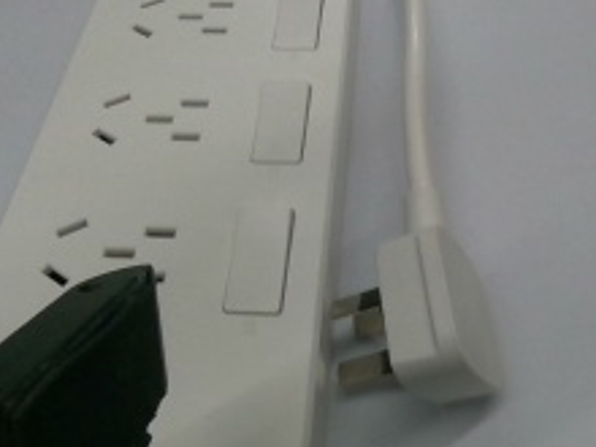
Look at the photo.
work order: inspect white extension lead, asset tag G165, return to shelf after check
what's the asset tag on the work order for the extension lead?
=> G165
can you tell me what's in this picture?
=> a white power strip with sockets and switches lies on a pale surface next to its white plug and cord, with a dark gripper finger poking in at the lower left.
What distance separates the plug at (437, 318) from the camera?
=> ~121 mm.
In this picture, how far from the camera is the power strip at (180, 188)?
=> ~161 mm.
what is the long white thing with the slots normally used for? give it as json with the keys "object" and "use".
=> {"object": "power strip", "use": "supplying electricity to several devices from one wall outlet"}
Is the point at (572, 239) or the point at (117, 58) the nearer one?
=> The point at (572, 239).
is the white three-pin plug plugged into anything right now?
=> no, it's unplugged
